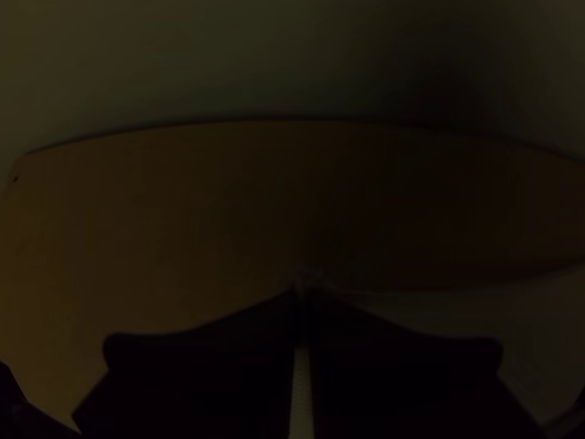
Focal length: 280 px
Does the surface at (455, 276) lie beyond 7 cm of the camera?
Yes.
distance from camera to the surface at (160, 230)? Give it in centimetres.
About 15 cm from the camera.
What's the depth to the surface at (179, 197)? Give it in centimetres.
Somewhere near 16 cm.
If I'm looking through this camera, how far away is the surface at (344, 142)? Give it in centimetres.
It's roughly 18 cm from the lens.
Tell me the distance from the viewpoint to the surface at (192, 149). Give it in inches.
7 in, roughly.
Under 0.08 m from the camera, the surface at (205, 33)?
No.
